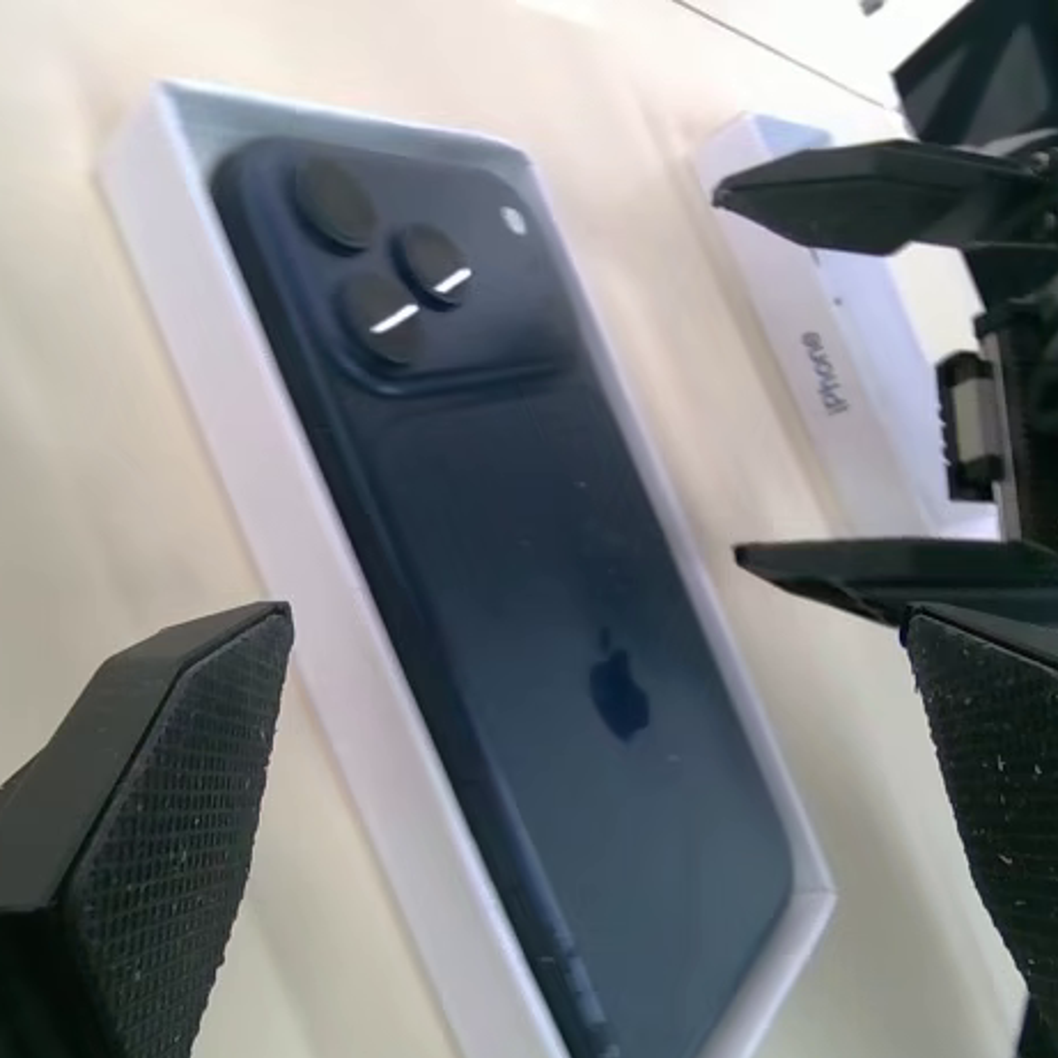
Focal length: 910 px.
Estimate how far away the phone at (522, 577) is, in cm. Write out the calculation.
Physical size ≈ 15.9 cm
Edge pixels: (352, 148), (705, 1038)
Size in pixels = √((705 − 352)² + (1038 − 148)²) = 957 px
Depth = focal length × physical size ÷ size in pixels = 910 × 15.9 ÷ 957 = 15.1 cm
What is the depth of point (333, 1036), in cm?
12.3
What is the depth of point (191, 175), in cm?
12.9
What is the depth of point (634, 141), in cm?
29.3
